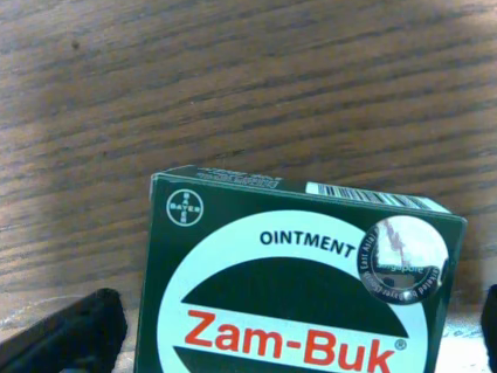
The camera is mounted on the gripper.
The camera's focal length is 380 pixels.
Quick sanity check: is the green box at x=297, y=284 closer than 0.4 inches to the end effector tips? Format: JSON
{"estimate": false}

